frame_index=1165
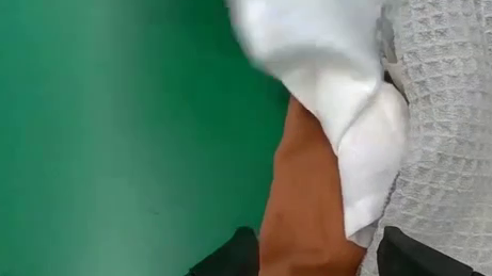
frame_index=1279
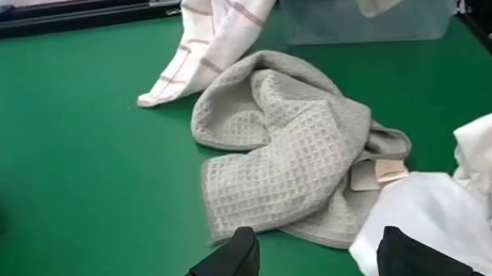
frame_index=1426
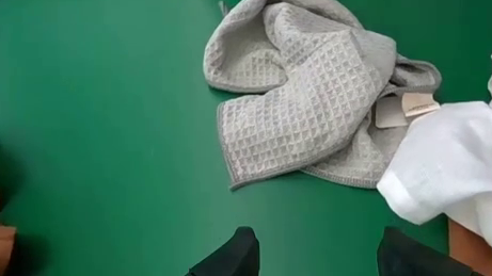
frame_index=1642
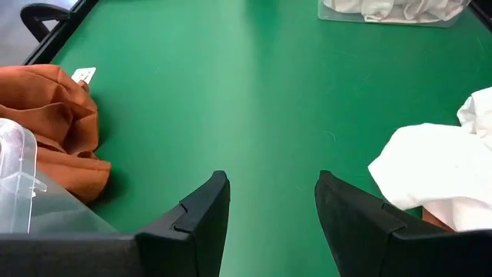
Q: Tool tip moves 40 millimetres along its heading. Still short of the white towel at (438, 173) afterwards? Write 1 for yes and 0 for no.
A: 1
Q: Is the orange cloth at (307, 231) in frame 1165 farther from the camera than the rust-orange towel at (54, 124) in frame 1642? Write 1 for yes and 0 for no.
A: 0
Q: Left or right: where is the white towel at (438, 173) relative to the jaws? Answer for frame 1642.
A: right
